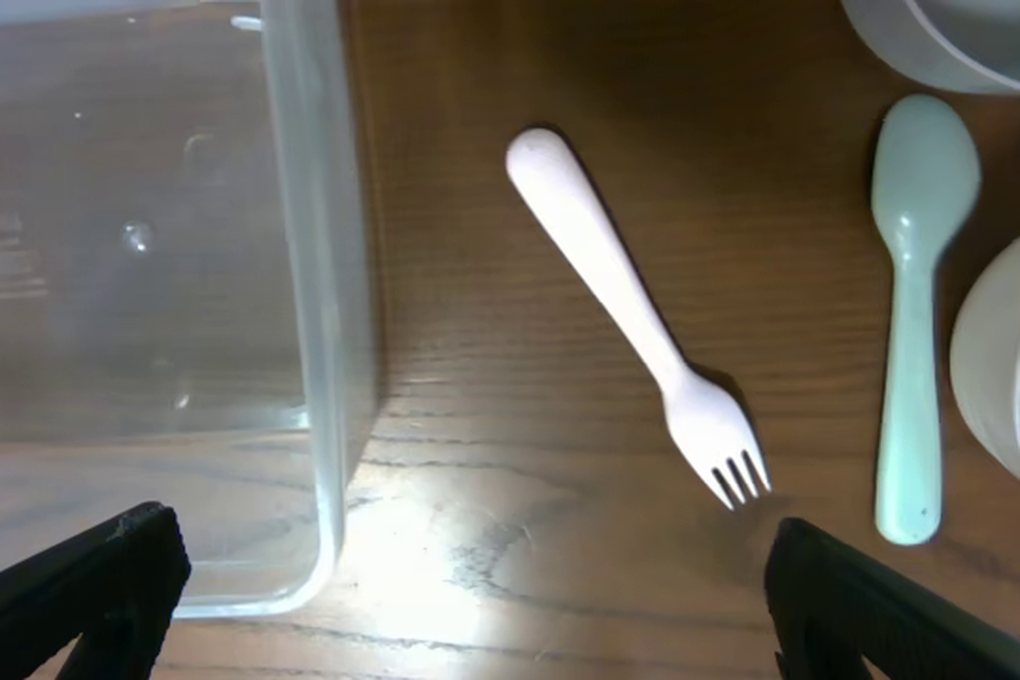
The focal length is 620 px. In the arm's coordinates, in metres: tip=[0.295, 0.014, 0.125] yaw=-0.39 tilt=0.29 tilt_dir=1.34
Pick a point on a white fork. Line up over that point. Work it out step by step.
White fork: at (635, 310)
Where the gripper would land: (486, 378)
Error right in the picture ≈ 0.054 m
Error up in the picture ≈ 0.027 m
Picture right, in the arm's axes = (cos(yaw), sin(yaw)) = (cos(-0.39), sin(-0.39)) = (0.925, -0.380)
Picture up, in the arm's axes = (-sin(yaw), cos(yaw)) = (0.380, 0.925)
Move = error right × picture right + error up × picture up = 0.054 × (0.925, -0.380) + 0.027 × (0.380, 0.925) = (0.060, 0.004) m
Goal = tip + move = (0.295, 0.014) + (0.060, 0.004) = (0.355, 0.018) m
Distance to move = √(0.060² + 0.004²) = 0.060 m
Already lined up (within 0.02 m)? 0.060 ≥ 0.02, so no
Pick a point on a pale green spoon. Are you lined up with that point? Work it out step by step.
Pale green spoon: at (917, 284)
Where the gripper would land: (486, 378)
Error right in the picture ≈ 0.150 m
Error up in the picture ≈ 0.037 m
Picture right, in the arm's axes = (cos(yaw), sin(yaw)) = (cos(-0.39), sin(-0.39)) = (0.925, -0.380)
Picture up, in the arm's axes = (-sin(yaw), cos(yaw)) = (0.380, 0.925)
Move = error right × picture right + error up × picture up = 0.150 × (0.925, -0.380) + 0.037 × (0.380, 0.925) = (0.153, -0.023) m
Goal = tip + move = (0.295, 0.014) + (0.153, -0.023) = (0.448, -0.009) m
Distance to move = √(0.153² + (-0.023)²) = 0.155 m
Lined up (within 0.02 m)? 0.155 ≥ 0.02, so no
